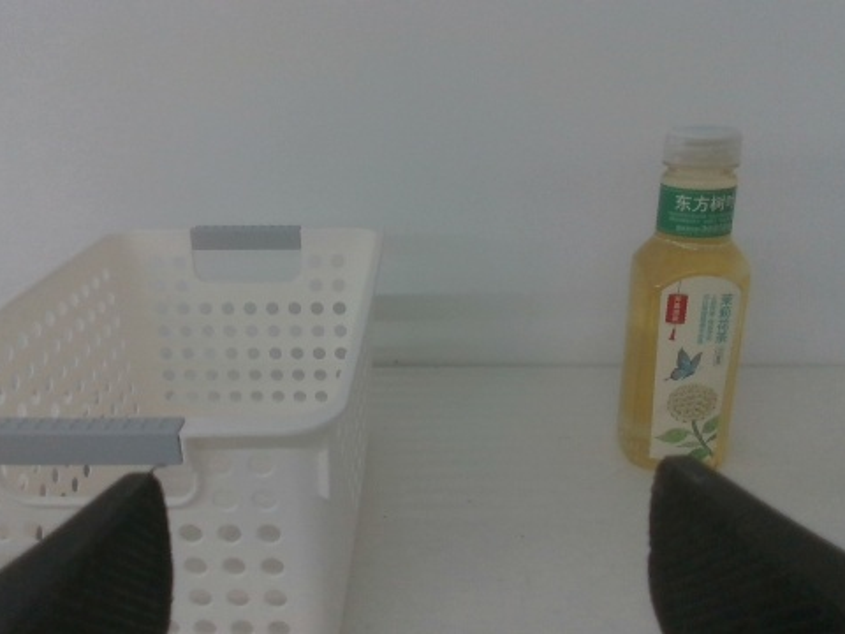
1. What is the lateral distance, with direction, from the gripper tips to the yellow bottle, in mm?
Something like 168 millimeters right.
2. How much approach distance remains between the fingertips and the yellow bottle, in mm?
Around 326 millimeters to go.
